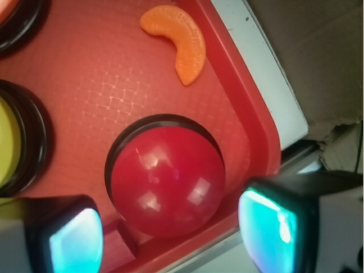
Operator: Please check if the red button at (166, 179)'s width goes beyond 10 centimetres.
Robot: No.
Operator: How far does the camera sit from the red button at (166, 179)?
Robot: About 108 millimetres.
